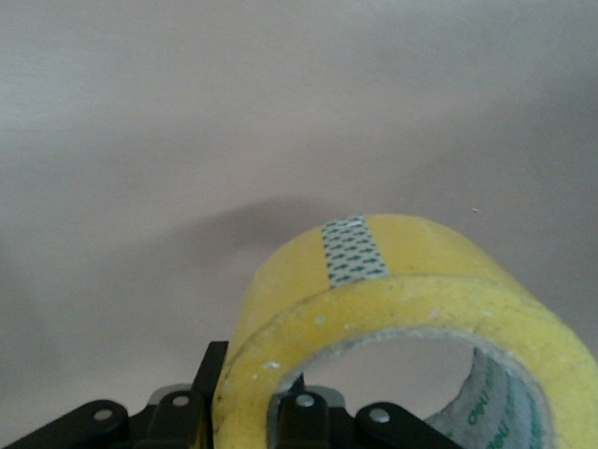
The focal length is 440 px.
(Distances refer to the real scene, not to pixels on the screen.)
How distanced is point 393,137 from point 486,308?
14.2cm

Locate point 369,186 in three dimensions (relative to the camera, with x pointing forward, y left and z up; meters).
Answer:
(0.240, -0.038, 0.021)

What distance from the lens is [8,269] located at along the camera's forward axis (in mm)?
242

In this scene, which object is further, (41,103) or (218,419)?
(41,103)

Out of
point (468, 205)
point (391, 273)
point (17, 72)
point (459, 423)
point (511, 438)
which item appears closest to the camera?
point (391, 273)

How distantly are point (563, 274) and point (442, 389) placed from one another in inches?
4.09

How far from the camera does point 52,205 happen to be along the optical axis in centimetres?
23.1

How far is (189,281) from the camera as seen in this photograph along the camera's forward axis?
25.2 centimetres

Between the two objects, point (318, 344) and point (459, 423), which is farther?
point (459, 423)

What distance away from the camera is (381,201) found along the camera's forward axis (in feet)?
0.798

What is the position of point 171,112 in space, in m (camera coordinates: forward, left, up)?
(0.220, 0.065, 0.057)

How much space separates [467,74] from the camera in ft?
0.734

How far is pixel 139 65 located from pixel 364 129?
11.8cm

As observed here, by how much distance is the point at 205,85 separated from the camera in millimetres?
216

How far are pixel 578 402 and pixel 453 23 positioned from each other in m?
0.176

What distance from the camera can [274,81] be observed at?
0.717 feet

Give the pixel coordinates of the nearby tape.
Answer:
(413, 339)

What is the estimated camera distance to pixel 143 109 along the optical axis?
8.58 inches
